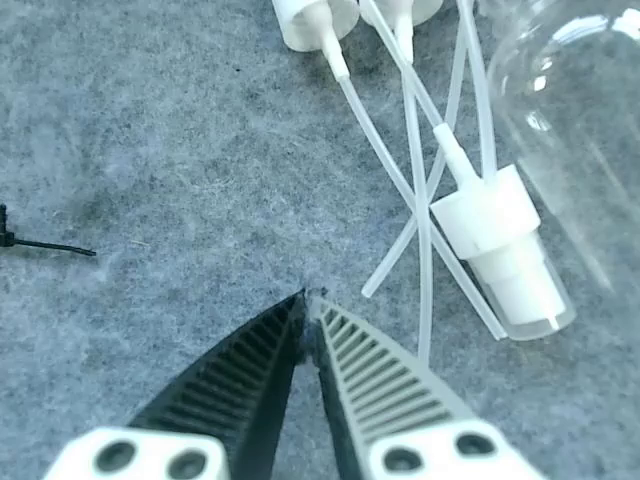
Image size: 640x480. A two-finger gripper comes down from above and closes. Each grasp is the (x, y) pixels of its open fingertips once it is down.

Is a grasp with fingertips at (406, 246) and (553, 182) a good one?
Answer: Yes

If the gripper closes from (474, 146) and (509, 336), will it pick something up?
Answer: No

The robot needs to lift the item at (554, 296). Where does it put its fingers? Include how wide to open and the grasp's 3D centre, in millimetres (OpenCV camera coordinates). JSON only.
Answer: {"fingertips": [[407, 265], [568, 196]], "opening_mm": 45, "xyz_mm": [45, -2, 121]}

